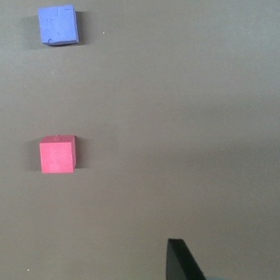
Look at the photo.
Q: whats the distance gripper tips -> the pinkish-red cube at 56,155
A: Roughly 440 mm.
